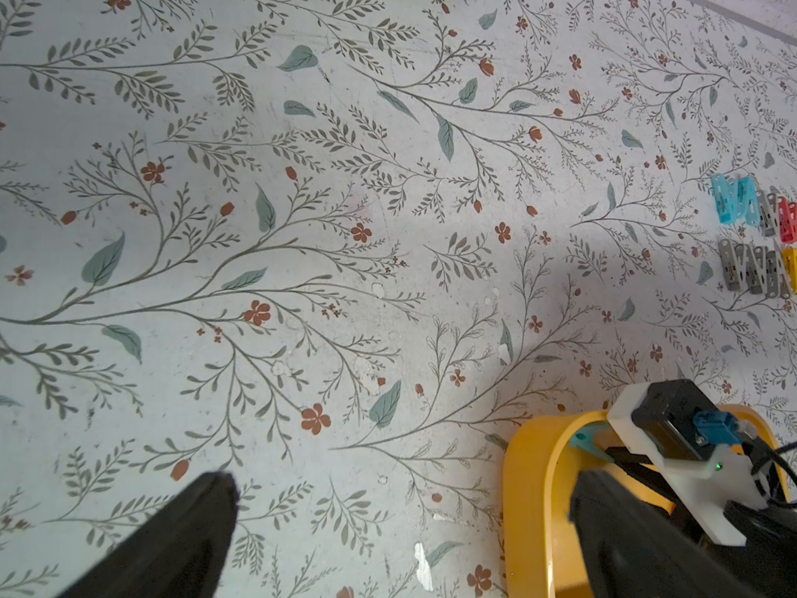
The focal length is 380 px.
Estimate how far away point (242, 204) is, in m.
0.265
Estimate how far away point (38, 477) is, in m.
0.203
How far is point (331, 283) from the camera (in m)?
0.279
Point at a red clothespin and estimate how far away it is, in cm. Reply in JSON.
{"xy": [788, 208], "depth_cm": 52.9}
